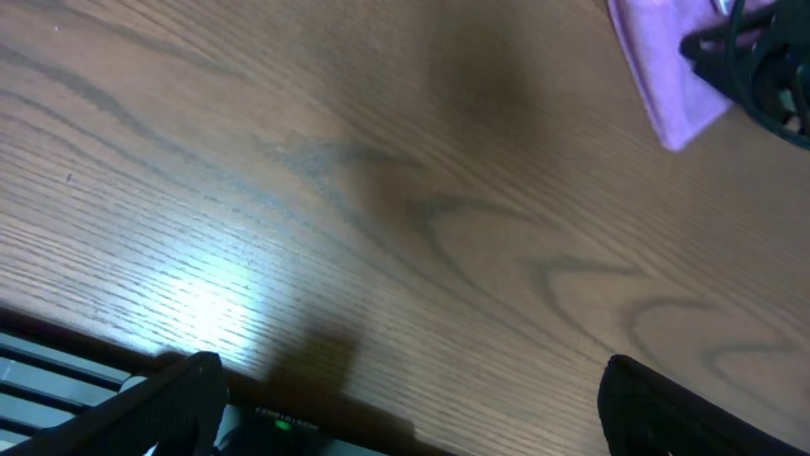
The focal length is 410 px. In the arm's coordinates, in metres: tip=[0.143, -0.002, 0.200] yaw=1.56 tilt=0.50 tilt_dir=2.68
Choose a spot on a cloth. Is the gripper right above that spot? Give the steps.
Cloth: at (653, 23)
Spot straight below the gripper: (338, 272)
Gap right in the image ~ 0.265 m
Gap up in the image ~ 0.210 m
Image right, in the arm's axes = (cos(yaw), sin(yaw)) = (cos(1.56), sin(1.56)) = (0.011, 1.000)
Image up, in the arm's axes = (-sin(yaw), cos(yaw)) = (-1.000, 0.011)
Move = gap right * image right + gap up * image up = 0.265 * (0.011, 1.000) + 0.210 * (-1.000, 0.011) = (-0.207, 0.267) m
Goal = tip + move = (0.143, -0.002) + (-0.207, 0.267) = (-0.064, 0.265) m
Length of the move = sqrt((-0.207)**2 + 0.267**2) = 0.338 m
Lined up (within 0.02 m)? 0.338 >= 0.02, so no
